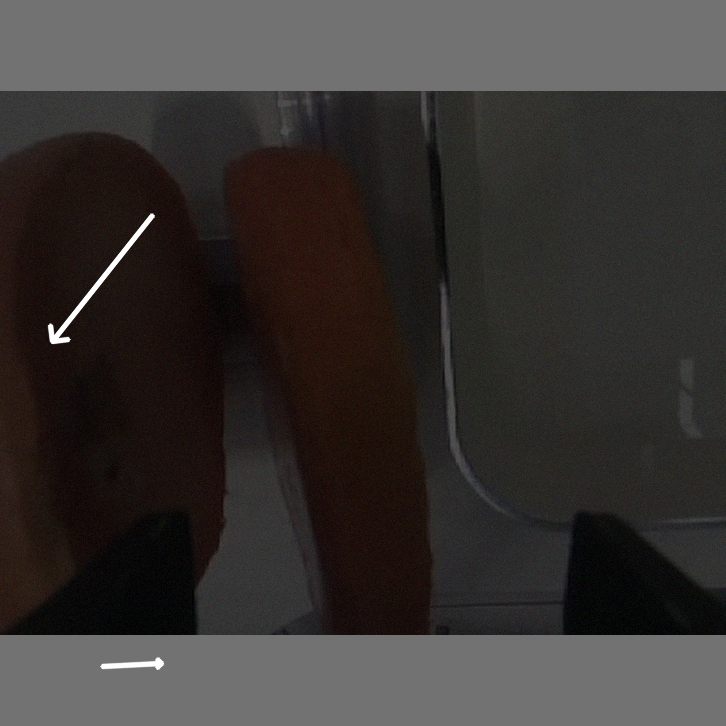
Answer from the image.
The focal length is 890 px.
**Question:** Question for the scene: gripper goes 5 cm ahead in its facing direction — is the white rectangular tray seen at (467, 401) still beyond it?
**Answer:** yes

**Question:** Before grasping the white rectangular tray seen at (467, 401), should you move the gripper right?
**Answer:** yes

